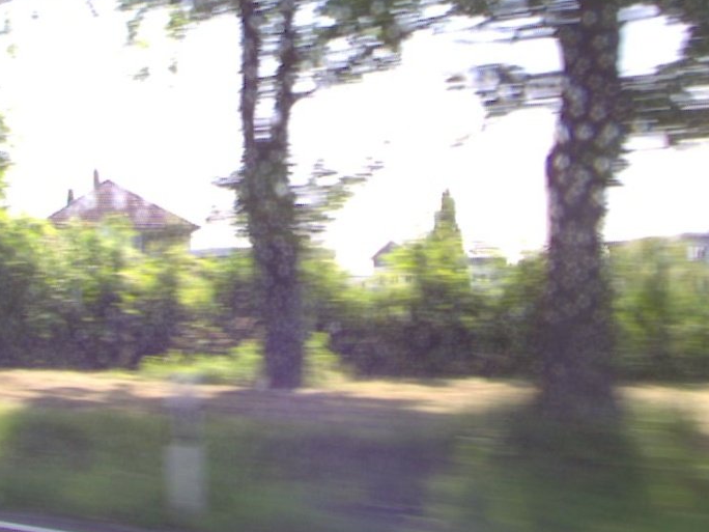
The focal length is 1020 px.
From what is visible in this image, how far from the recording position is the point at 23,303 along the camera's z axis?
20731mm

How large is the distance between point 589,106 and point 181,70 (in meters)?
11.5

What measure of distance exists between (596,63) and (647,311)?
12049 mm

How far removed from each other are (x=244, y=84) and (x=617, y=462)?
995 centimetres

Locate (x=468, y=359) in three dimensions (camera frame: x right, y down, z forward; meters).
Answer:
(2.14, 1.75, 20.16)

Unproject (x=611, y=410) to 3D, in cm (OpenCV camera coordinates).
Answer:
(212, 116, 884)

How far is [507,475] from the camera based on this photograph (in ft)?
27.5

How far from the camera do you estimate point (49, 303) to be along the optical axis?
20631mm

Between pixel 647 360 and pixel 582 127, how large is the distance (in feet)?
38.3

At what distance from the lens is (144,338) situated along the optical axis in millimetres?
20258

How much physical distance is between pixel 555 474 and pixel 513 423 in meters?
0.70

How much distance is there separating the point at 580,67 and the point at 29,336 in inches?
594

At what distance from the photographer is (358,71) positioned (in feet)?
51.8

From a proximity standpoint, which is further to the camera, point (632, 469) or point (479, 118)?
point (479, 118)

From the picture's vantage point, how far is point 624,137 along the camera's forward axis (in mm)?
8540

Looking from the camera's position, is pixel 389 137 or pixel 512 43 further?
pixel 389 137

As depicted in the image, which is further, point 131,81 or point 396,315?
point 396,315

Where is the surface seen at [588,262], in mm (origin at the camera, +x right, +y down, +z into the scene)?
(1971, -22, 9026)

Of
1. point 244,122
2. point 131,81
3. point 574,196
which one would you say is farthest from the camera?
point 131,81

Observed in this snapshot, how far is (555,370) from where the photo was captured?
9.06 meters

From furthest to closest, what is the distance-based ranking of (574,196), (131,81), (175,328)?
(175,328) > (131,81) > (574,196)

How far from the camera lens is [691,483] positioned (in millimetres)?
8033

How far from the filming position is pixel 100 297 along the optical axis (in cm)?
2101
